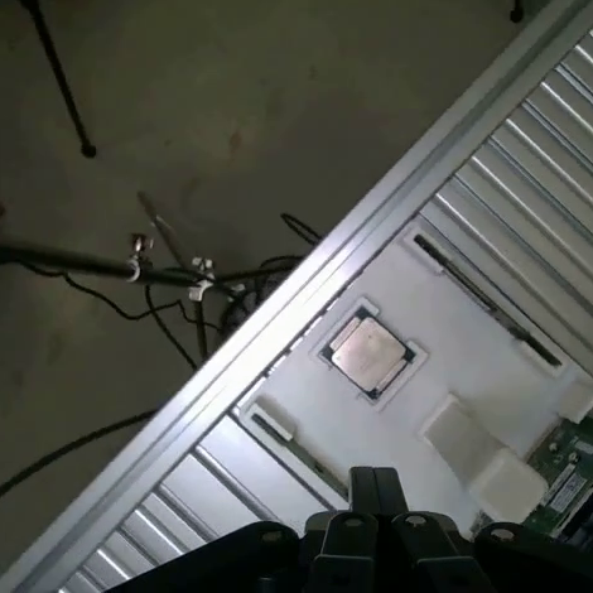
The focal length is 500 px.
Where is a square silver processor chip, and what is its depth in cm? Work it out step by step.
Position in the image: (370, 355)
Opposite edges: (339, 328), (395, 378)
Span in pixels = √((395 − 339)² + (378 − 328)²) = 75 px
Physical span ≈ 5.2 cm
Distance from the camera = focal length × physical span / span in pixels = 500 × 5.2 / 75 = 34.7 cm
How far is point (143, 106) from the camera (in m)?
1.257
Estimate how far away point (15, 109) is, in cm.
125.3
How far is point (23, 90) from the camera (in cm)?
125.6
